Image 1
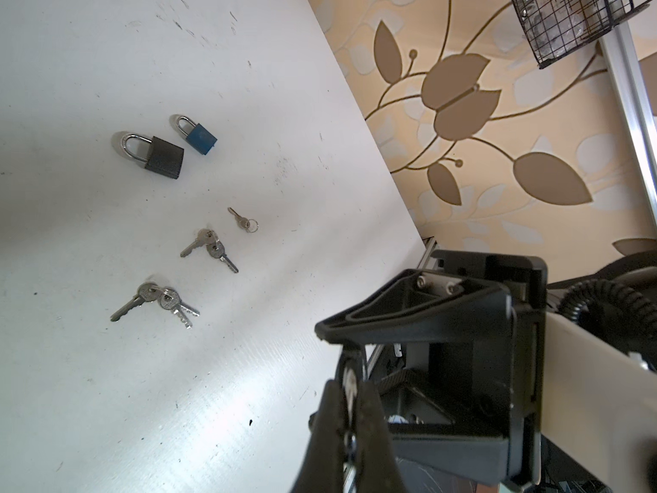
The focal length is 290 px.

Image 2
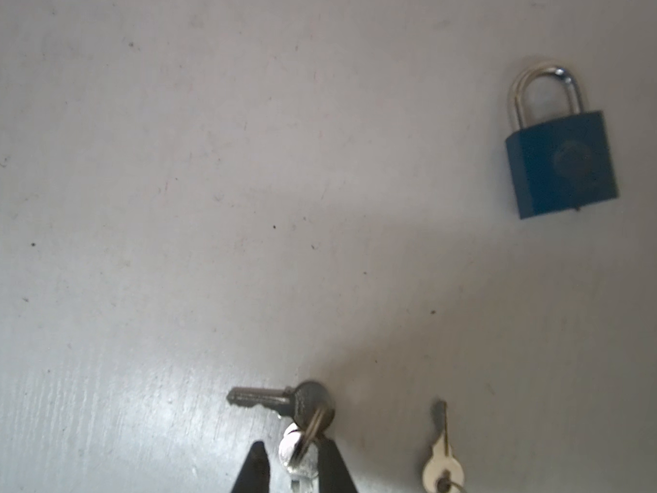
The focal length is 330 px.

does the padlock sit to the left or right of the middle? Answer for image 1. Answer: left
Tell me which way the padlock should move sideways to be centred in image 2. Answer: left
